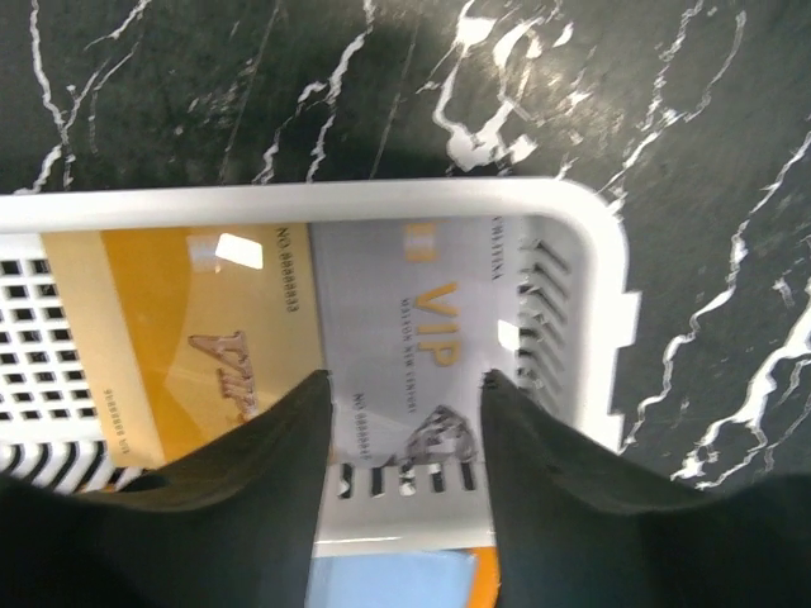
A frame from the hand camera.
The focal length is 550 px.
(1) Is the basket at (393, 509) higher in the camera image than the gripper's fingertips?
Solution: No
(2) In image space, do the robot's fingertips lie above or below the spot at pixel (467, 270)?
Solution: Below
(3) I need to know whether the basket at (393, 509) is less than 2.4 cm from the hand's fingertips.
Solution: No
